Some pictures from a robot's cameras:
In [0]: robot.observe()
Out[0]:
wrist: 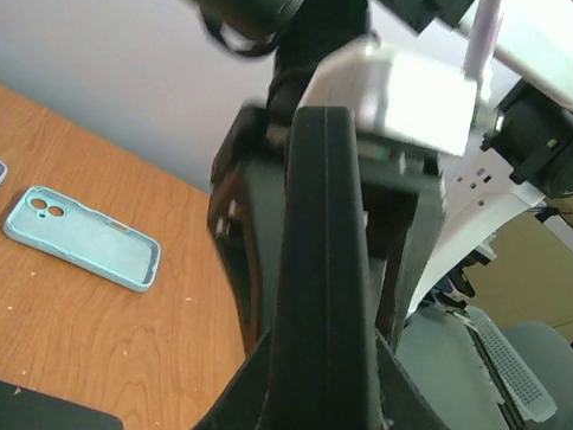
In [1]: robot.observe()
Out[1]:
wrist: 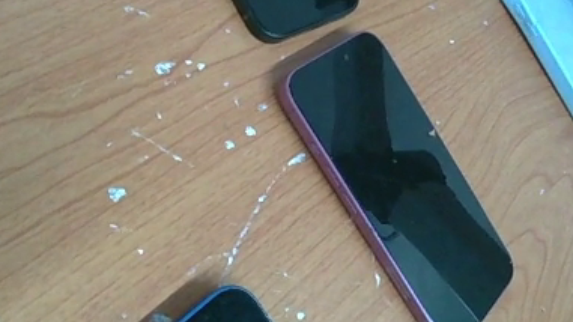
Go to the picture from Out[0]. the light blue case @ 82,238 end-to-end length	154 millimetres
